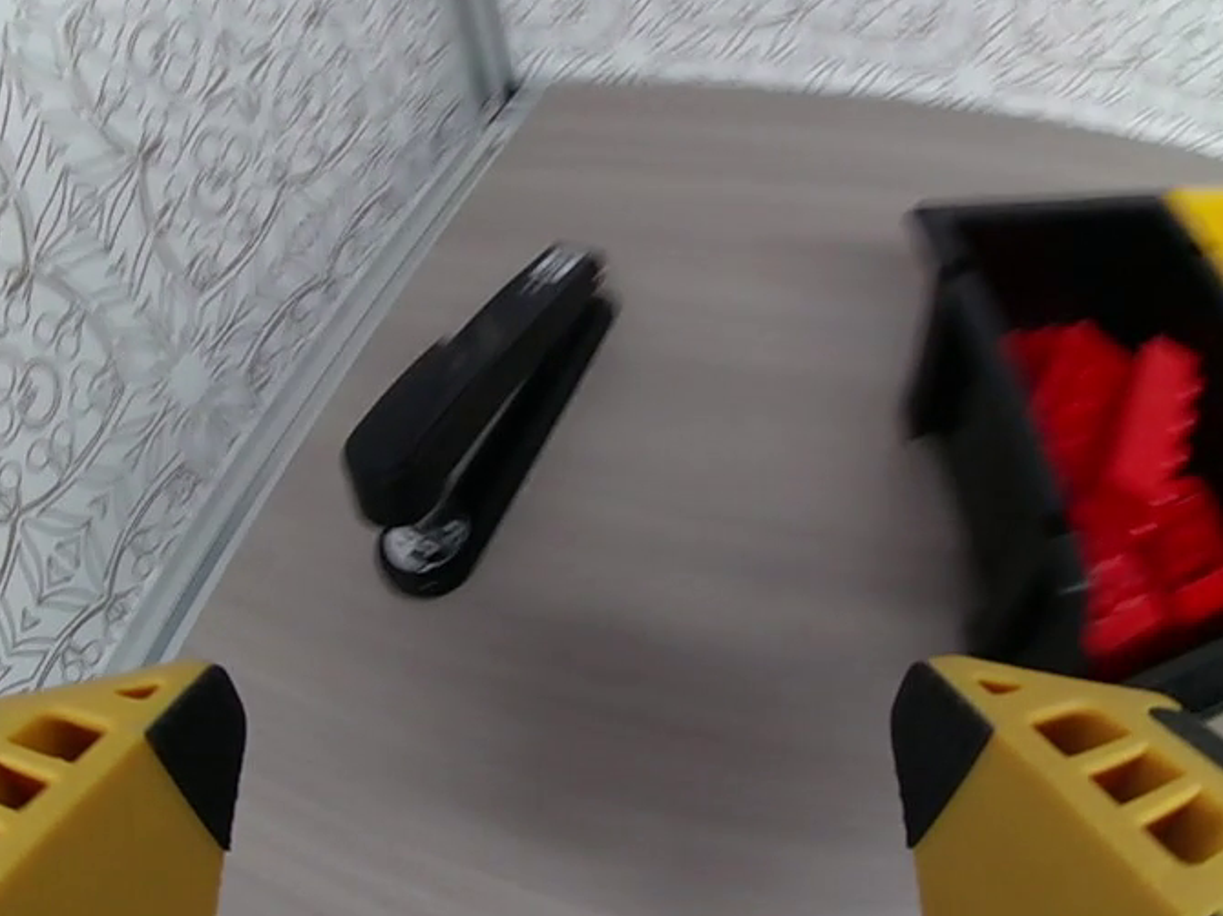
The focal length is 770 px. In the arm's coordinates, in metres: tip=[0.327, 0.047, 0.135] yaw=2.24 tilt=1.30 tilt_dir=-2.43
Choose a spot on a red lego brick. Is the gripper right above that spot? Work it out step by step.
Red lego brick: at (1154, 422)
Where the gripper would land: (620, 866)
Offset right in the image ~ 0.172 m
Offset up in the image ~ 0.077 m
Image right, in the arm's axes = (cos(yaw), sin(yaw)) = (cos(2.24), sin(2.24)) = (-0.620, 0.784)
Image up, in the arm's axes = (-sin(yaw), cos(yaw)) = (-0.784, -0.620)
Move = offset right * image right + offset up * image up = 0.172 * (-0.620, 0.784) + 0.077 * (-0.784, -0.620) = (-0.167, 0.087) m
Target = tip + move = (0.327, 0.047) + (-0.167, 0.087) = (0.160, 0.134) m
Distance to move = sqrt((-0.167)**2 + 0.087**2) = 0.188 m
Lined up (within 0.02 m)? 0.188 >= 0.02, so no
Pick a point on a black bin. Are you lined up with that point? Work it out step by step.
Black bin: at (1108, 260)
Where the gripper would land: (620, 866)
Offset right in the image ~ 0.203 m
Offset up in the image ~ 0.155 m
Image right, in the arm's axes = (cos(yaw), sin(yaw)) = (cos(2.24), sin(2.24)) = (-0.620, 0.784)
Image up, in the arm's axes = (-sin(yaw), cos(yaw)) = (-0.784, -0.620)
Move = offset right * image right + offset up * image up = 0.203 * (-0.620, 0.784) + 0.155 * (-0.784, -0.620) = (-0.247, 0.063) m
Target = tip + move = (0.327, 0.047) + (-0.247, 0.063) = (0.080, 0.110) m
Distance to move = sqrt((-0.247)**2 + 0.063**2) = 0.255 m
Lined up (within 0.02 m)? 0.255 >= 0.02, so no
